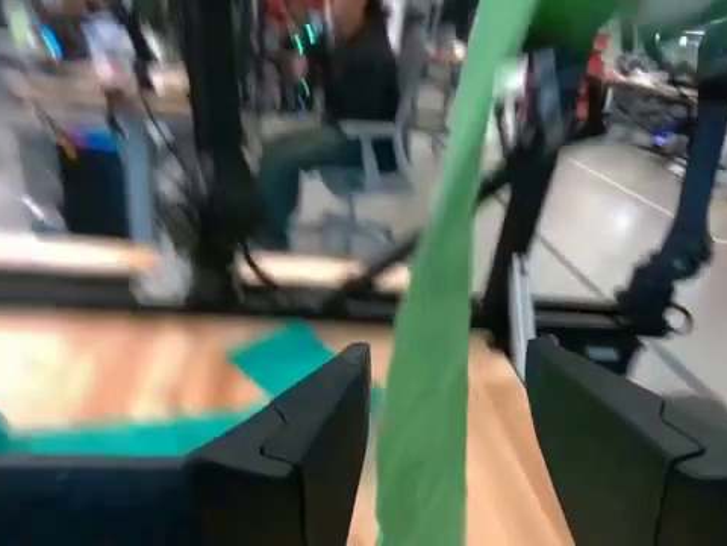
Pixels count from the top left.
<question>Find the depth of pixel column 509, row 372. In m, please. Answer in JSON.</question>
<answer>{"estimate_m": 0.59}</answer>
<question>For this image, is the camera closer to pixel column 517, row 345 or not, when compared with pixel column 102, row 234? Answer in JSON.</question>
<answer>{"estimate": true}</answer>
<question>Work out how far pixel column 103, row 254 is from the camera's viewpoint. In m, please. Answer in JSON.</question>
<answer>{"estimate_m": 0.72}</answer>
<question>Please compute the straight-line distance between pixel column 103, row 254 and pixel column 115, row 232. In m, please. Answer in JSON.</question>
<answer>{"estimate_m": 1.67}</answer>
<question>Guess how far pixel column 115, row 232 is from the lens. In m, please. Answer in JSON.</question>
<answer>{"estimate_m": 2.23}</answer>
